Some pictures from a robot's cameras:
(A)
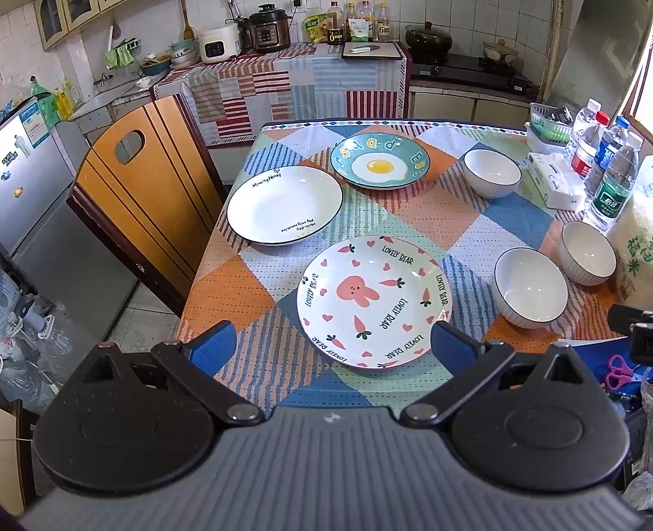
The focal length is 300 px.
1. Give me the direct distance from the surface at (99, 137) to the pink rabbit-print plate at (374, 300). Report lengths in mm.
About 600 millimeters
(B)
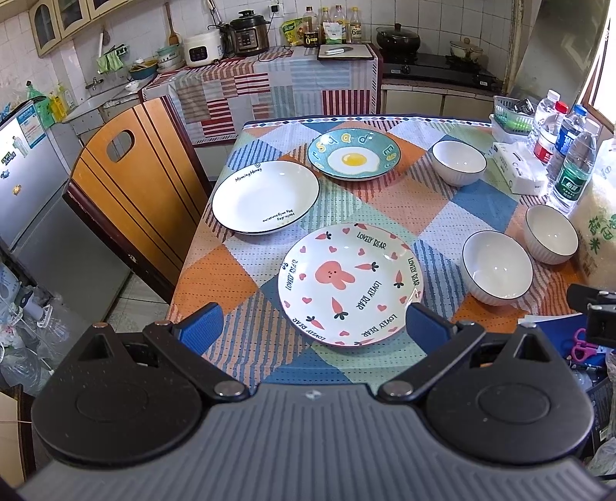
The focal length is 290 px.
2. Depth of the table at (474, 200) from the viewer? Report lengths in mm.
About 507 millimeters
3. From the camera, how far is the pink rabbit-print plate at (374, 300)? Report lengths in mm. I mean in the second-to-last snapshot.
About 405 millimeters
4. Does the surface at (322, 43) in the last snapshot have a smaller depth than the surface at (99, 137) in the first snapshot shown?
No
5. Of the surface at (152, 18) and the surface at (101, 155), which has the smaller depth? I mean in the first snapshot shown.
The surface at (101, 155)
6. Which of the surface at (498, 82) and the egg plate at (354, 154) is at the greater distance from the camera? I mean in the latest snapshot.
The surface at (498, 82)
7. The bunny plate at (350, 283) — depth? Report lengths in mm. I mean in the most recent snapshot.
About 408 millimeters
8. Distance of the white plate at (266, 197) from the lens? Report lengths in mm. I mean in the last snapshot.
About 554 millimeters
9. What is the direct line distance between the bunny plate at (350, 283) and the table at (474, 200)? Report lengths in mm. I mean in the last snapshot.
About 319 millimeters
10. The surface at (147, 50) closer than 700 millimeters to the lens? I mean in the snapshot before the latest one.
No
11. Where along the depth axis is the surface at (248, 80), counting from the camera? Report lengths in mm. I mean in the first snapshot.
About 1310 millimeters
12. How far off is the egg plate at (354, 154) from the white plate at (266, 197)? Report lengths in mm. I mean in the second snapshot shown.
About 225 millimeters
